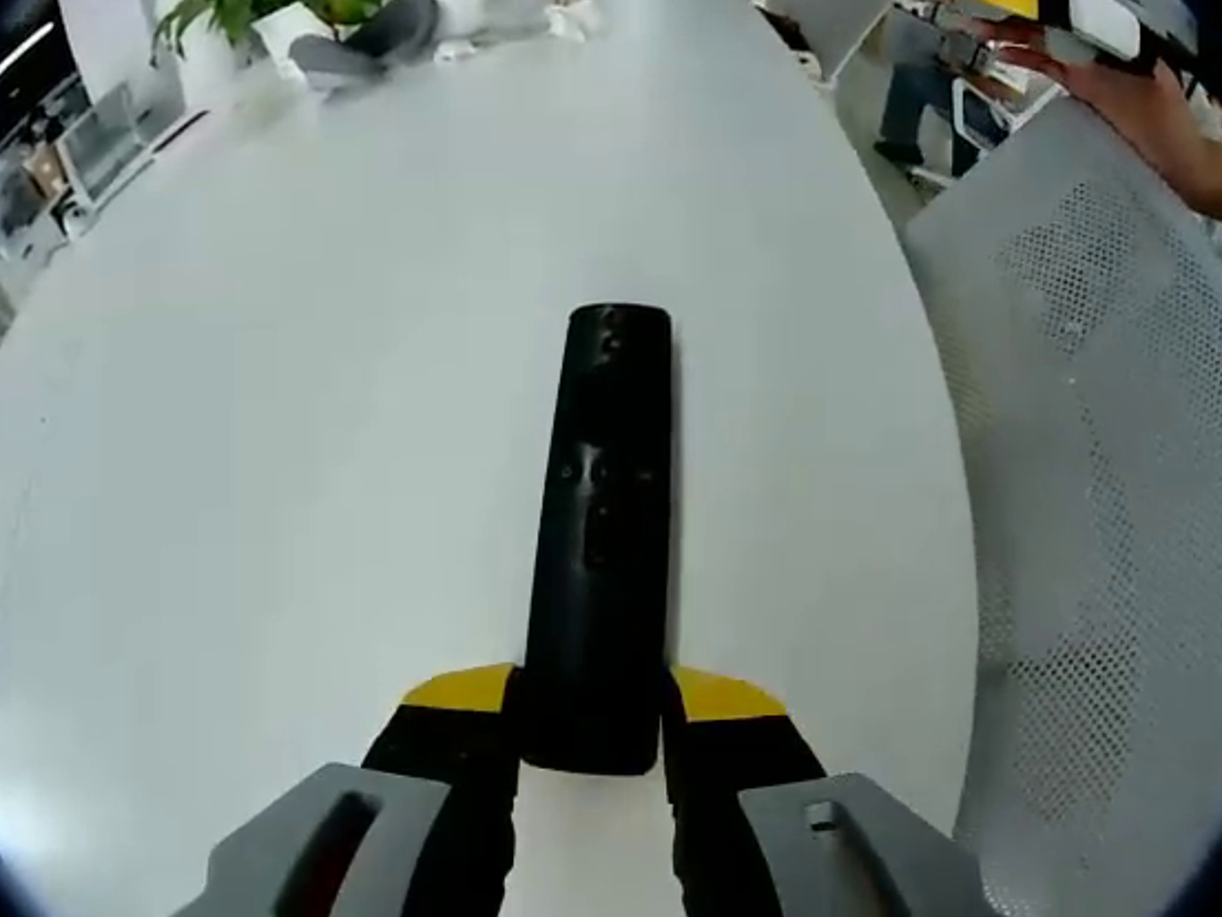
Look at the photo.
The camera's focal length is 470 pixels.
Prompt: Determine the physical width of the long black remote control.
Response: approx. 33 millimeters

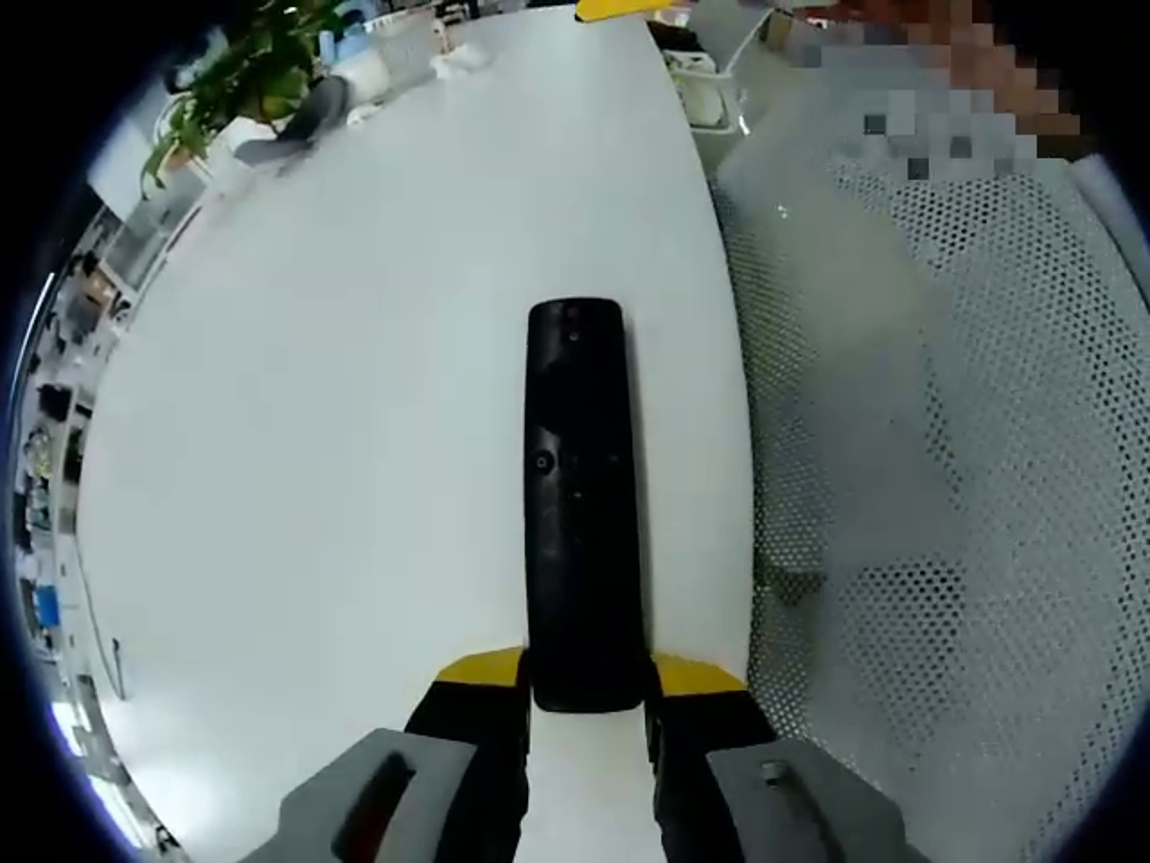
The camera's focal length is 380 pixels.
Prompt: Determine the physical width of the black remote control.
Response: approx. 33 millimeters

